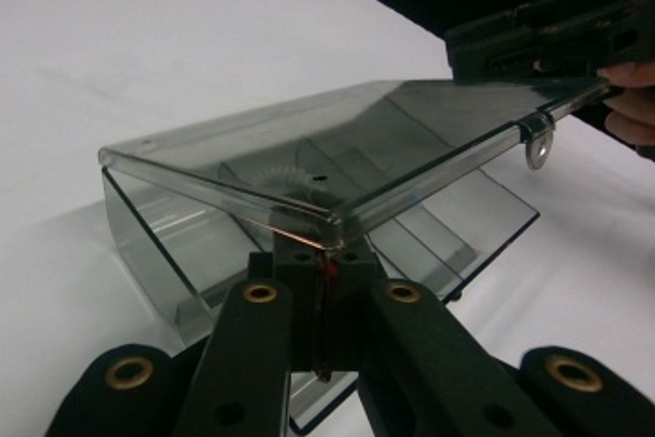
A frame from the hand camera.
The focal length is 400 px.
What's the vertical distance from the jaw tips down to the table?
7.6 cm
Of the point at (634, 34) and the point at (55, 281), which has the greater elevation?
The point at (634, 34)
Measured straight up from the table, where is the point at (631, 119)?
8.0 cm
